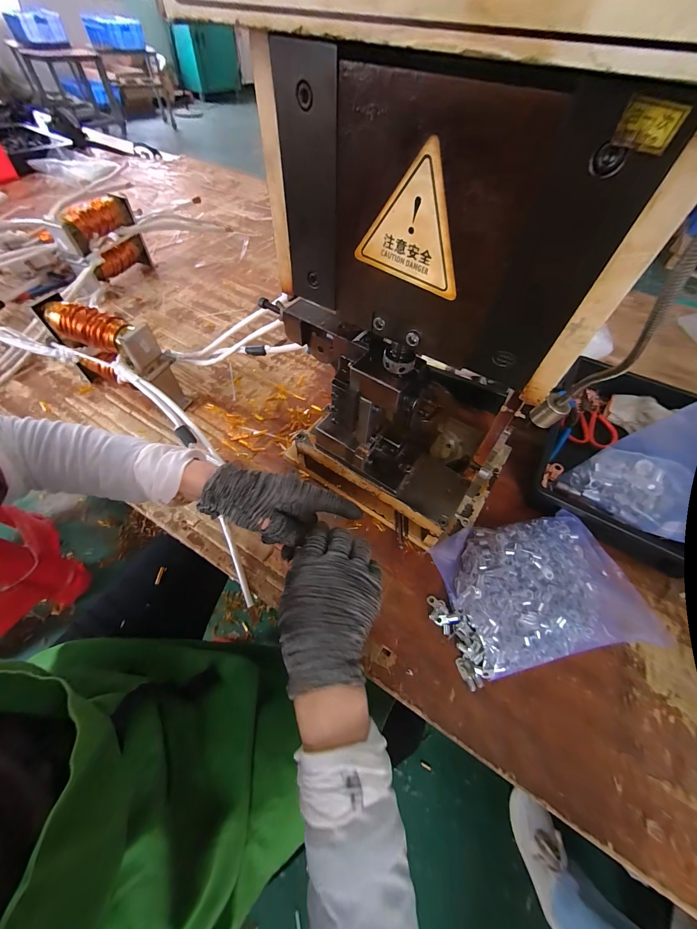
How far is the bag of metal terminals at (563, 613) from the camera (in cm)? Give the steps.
Opposite edges: (431, 619), (624, 573)
Physical size ~ 26.0 cm
Apparent size = sqrt((624 - 431)**2 + (619 - 573)**2) = 198 px
Focal length ~ 310 px
Distance from the camera = focal length * physical size / apparent size = 310 * 26.0 / 198 = 40.7 cm
